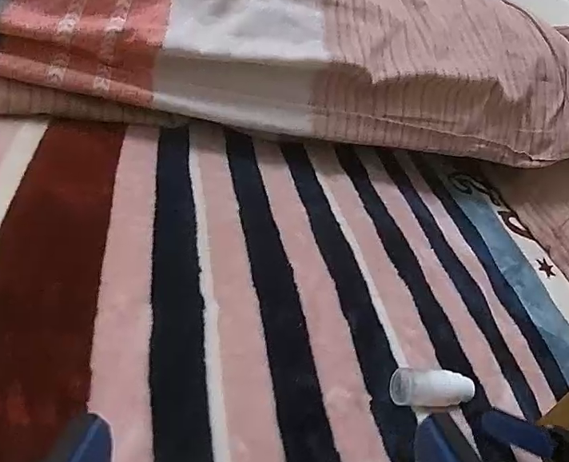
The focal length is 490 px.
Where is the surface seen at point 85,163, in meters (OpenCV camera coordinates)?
(-0.163, -0.059, 0.381)

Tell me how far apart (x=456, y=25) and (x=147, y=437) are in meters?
0.571

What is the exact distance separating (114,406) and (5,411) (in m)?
0.056

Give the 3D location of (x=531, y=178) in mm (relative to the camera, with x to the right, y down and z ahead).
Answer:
(357, -84, 645)

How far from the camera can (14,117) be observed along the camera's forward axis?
1.295ft

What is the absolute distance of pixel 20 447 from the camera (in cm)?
18.1

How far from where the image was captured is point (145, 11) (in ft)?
1.389

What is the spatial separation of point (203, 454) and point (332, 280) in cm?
18.7

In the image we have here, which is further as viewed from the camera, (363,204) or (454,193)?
(454,193)

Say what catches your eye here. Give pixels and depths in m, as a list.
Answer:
- striped blanket (105, 348): 0.246 m
- small white tube-shaped bottle (430, 387): 0.294 m

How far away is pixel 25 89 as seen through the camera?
1.269 feet

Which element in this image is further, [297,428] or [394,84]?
[394,84]

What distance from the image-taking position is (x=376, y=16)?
0.519m

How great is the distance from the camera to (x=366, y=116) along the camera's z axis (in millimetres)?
516

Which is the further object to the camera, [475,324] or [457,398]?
[475,324]

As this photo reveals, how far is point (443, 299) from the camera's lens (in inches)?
16.28

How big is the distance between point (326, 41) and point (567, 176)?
427mm

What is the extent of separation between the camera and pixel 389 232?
0.473 metres
